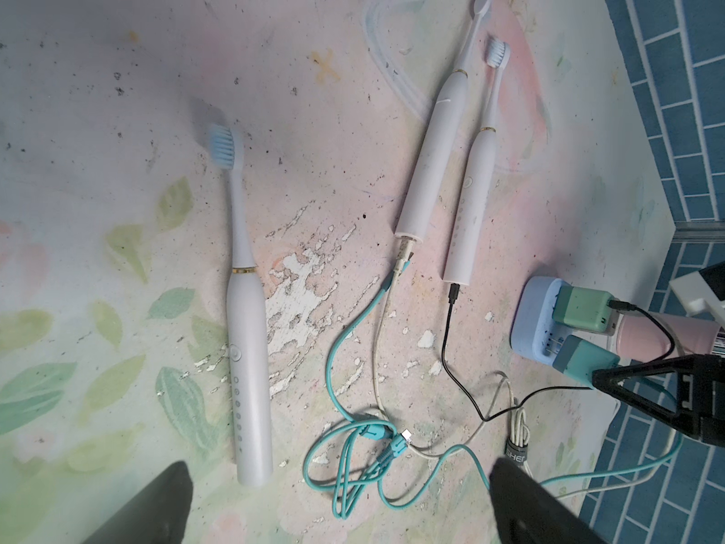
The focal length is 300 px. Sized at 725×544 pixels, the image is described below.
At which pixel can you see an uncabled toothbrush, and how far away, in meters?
(248, 376), 0.182 meters

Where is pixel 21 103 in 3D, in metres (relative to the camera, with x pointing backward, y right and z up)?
(-0.132, -0.155, 0.072)

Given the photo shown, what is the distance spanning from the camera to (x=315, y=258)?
224mm

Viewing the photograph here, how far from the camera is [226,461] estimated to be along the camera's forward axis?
0.200m

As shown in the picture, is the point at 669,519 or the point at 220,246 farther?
the point at 669,519

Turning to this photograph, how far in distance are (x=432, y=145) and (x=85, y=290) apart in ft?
0.834

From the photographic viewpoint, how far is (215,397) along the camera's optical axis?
19.2 cm

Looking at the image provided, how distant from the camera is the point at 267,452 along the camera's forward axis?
19.4 cm

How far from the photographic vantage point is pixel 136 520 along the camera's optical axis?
0.062 meters

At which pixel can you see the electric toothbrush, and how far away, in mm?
[427,156], 263 mm

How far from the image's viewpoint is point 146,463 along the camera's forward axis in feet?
0.560

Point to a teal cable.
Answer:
[330, 370]

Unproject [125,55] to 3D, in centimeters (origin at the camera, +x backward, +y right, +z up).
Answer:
(-15.3, -12.1, 10.3)

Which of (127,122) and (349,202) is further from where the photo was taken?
(349,202)

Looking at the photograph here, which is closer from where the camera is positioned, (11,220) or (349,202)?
(11,220)

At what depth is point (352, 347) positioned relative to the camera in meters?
0.252

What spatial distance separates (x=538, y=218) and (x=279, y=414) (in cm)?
36.4

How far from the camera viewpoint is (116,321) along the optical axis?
0.157 metres

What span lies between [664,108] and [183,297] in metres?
0.731

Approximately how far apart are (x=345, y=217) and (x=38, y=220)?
0.570 ft
